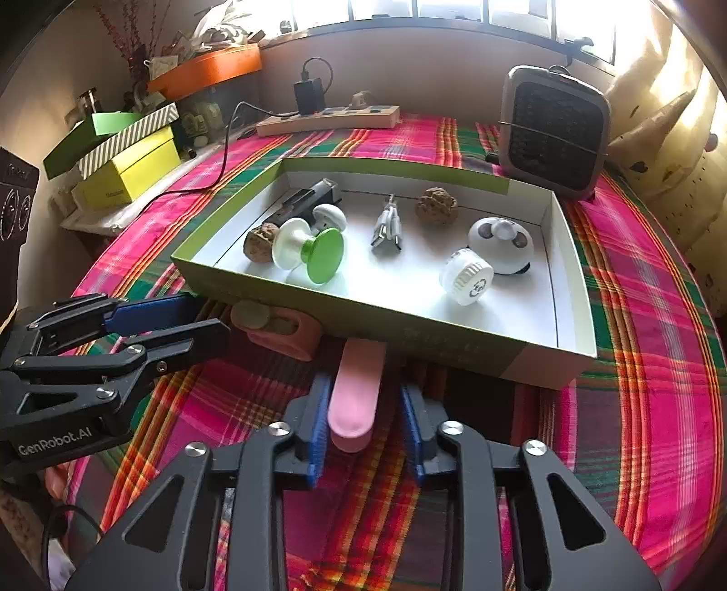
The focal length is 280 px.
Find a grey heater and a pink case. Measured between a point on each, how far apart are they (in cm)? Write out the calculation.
Grey heater: at (555, 132), depth: about 18.1 cm
Pink case: at (357, 391), depth: about 10.7 cm
Difference across the image: about 27.3 cm
Depth difference = 18.1 - 10.7 = 7.4 cm
Distance = sqrt(difference across the image^2 + depth difference^2) = sqrt(27.3^2 + 7.4^2) = 28.3 cm
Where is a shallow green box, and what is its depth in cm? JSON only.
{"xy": [473, 359], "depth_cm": 11.7}
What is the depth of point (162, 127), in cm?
34.8
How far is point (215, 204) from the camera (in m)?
0.266
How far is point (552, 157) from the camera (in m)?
0.199
